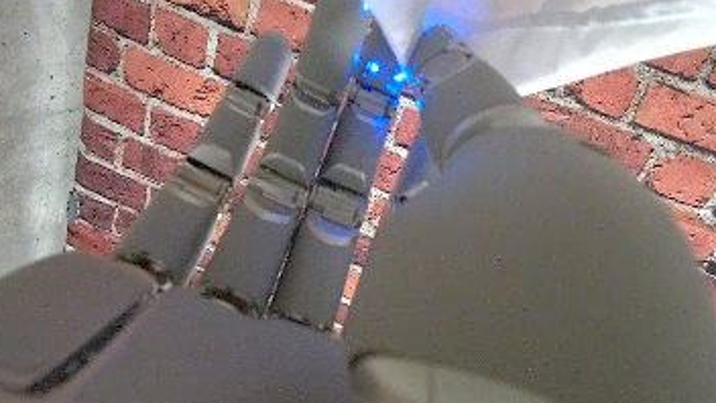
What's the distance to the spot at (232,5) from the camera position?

Maybe 66.1 centimeters.

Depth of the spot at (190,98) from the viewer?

Its depth is about 71.5 centimeters.

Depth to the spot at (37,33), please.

Around 71.0 centimeters.

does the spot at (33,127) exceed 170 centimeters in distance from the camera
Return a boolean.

false

